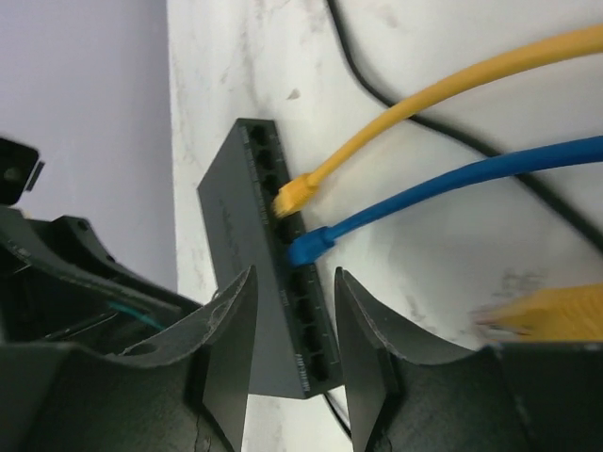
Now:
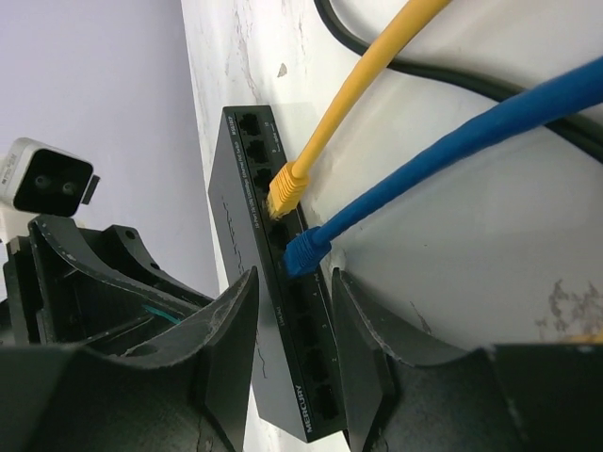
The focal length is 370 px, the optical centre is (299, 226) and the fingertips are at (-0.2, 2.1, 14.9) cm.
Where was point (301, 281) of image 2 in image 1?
[300, 270]
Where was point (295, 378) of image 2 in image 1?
[295, 347]
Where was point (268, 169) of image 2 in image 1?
[274, 175]
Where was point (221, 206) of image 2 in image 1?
[217, 203]
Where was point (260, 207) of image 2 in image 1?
[267, 207]
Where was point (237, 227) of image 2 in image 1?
[238, 223]
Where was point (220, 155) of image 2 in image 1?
[223, 159]
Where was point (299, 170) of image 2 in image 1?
[314, 181]
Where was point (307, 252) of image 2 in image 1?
[315, 246]
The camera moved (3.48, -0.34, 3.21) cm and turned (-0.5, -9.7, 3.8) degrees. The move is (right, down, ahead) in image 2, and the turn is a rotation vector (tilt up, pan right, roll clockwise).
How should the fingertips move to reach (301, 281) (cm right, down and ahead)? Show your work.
Same point in image 1: (300, 270)
Lens distortion: small
With the camera's turn undone = (300, 270) rotated by (0.5, 9.7, -3.8) degrees = (366, 265)
Parallax in x = 366 - 301 = 65 px
Pixels from centre = 366 - 299 = 67 px
Depth = (focal length * move right - pixels from centre * move ahead) / parallax = (370 * 3.48 - 67 * 3.21) / 65 = (1287.6 - 215.07) / 65 = 1072.53 / 65 = 16.5 cm
Right of the camera = (x - centre x) * depth / focal length = (301 - 299) * 16.5 / 370 = 0.1 cm
Down from the camera = (y - centre y) * depth / focal length = (281 - 226) * 16.5 / 370 = 2.5 cm
From the fingertips = (right, down, depth) - fingertips = (0.1, 2.5, 16.5) - (-0.2, 2.1, 14.9) = (0.3, 0.4, 1.6) cm
Would the fingertips close on that exact spot? maybe
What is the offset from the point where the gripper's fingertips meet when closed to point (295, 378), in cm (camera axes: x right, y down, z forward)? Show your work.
Same point in image 1: (295, 347)
Lens distortion: small
With the camera's turn undone = (295, 347) rotated by (0.5, 9.7, -3.8) degrees = (366, 343)
Parallax in x = 366 - 295 = 71 px
Pixels from centre = 366 - 299 = 67 px
Depth = (focal length * move right - pixels from centre * move ahead) / parallax = (370 * 3.48 - 67 * 3.21) / 71 = (1287.6 - 215.07) / 71 = 1072.53 / 71 = 15.1 cm
Right of the camera = (x - centre x) * depth / focal length = (295 - 299) * 15.1 / 370 = -0.2 cm
Down from the camera = (y - centre y) * depth / focal length = (378 - 226) * 15.1 / 370 = 6.2 cm
From the fingertips = (right, down, depth) - fingertips = (-0.2, 6.2, 15.1) - (-0.2, 2.1, 14.9) = (0.0, 4.1, 0.2) cm
Would the fingertips close on that exact spot? no
